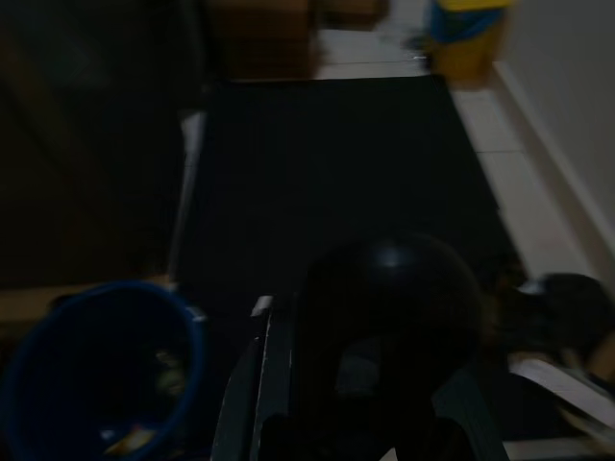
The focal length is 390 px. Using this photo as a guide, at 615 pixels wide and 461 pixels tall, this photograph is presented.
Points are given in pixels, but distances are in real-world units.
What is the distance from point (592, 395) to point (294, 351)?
932 millimetres

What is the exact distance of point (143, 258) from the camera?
2.830ft

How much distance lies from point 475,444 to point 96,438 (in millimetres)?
812

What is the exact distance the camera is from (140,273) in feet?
2.968

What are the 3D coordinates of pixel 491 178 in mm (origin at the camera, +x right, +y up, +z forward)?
(520, 140, 1103)

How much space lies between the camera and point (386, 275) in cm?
6.5

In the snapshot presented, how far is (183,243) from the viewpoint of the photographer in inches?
39.44

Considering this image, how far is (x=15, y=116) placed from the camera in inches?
21.77

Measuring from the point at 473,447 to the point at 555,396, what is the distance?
88.9cm

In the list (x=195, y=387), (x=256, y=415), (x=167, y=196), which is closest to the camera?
(x=256, y=415)

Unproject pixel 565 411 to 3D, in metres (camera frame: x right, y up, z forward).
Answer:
(0.504, -0.362, 0.761)

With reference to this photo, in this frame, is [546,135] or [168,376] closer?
[168,376]

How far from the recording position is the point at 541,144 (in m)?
1.086

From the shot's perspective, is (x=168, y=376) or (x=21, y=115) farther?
(x=168, y=376)

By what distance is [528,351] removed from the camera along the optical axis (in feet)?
2.663

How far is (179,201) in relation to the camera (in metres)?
1.060

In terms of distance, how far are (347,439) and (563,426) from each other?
91.0cm

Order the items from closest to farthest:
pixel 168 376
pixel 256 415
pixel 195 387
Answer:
pixel 256 415, pixel 195 387, pixel 168 376

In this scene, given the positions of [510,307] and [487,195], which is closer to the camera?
[510,307]

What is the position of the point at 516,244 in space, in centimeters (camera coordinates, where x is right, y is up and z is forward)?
(52.1, -4.3, 97.1)

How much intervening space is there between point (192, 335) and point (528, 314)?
0.688 meters

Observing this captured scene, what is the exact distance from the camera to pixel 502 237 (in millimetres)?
984

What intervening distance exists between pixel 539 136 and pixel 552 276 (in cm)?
44.8
